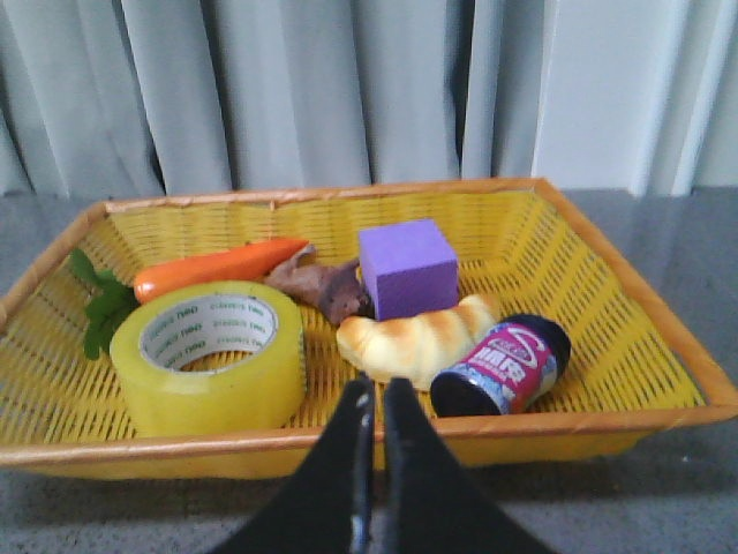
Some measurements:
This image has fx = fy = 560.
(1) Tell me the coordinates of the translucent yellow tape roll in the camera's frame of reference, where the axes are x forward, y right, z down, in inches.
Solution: 14.9, -4.7, 1.5
